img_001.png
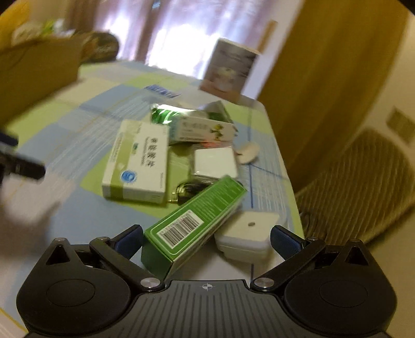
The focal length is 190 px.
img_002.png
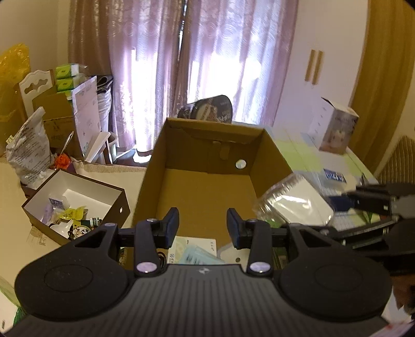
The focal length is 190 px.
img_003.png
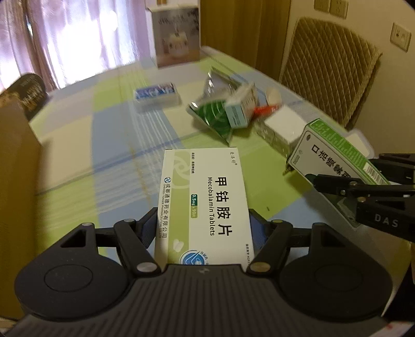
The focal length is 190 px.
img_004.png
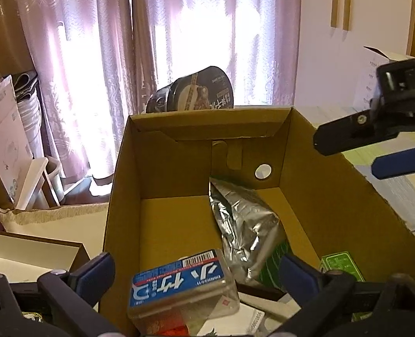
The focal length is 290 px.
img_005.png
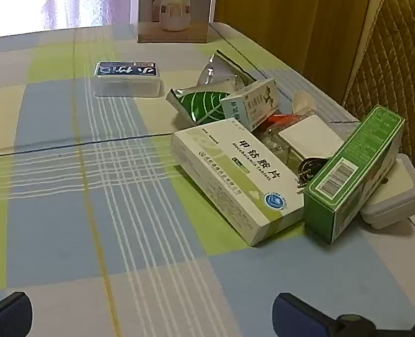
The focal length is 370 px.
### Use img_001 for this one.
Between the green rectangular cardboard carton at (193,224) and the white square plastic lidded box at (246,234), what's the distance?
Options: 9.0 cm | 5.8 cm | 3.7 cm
5.8 cm

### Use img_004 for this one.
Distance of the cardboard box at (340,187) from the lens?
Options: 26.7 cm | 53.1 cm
26.7 cm

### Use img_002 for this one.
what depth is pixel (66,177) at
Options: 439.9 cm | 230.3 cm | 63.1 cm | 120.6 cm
63.1 cm

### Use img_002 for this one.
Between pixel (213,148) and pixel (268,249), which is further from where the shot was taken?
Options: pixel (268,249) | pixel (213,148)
pixel (213,148)

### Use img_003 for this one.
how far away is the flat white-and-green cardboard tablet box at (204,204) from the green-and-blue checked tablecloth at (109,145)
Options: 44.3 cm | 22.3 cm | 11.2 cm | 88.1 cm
22.3 cm

